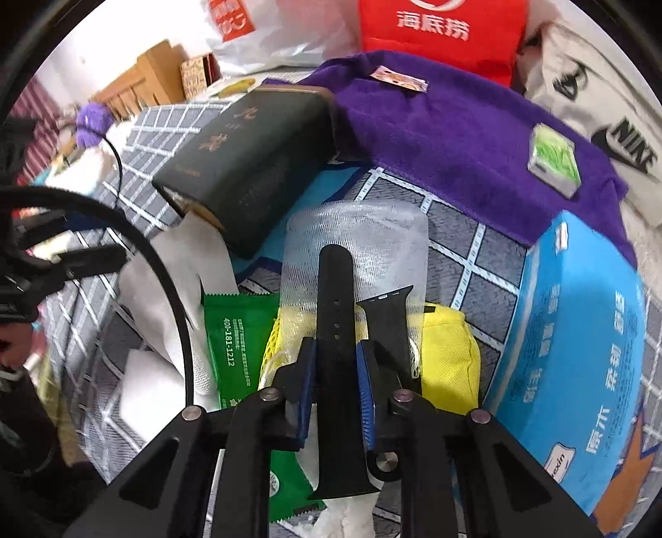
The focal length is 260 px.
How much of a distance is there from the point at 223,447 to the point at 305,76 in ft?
1.356

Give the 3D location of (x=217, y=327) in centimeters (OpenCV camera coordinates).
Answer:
(-5.9, 2.3, 11.5)

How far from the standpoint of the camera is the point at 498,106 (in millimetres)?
204

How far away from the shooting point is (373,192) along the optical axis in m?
0.171

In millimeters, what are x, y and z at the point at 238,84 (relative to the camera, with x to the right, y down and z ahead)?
(-158, -320, 299)

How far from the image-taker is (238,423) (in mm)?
61

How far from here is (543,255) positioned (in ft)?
0.361

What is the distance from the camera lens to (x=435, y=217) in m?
0.160

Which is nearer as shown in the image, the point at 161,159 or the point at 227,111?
the point at 227,111

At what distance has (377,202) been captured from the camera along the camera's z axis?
0.166 m

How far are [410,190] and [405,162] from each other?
21 millimetres

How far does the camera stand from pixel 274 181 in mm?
142

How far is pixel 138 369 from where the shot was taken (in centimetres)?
10.8

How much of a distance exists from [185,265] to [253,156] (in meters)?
0.069

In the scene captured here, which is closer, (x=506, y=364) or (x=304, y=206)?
(x=506, y=364)

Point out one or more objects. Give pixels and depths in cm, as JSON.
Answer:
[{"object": "yellow pouch", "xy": [449, 352], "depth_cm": 10.4}, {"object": "black strap", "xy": [335, 298], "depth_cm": 13.2}]

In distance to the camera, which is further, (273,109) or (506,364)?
(273,109)

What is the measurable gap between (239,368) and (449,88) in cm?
35.4
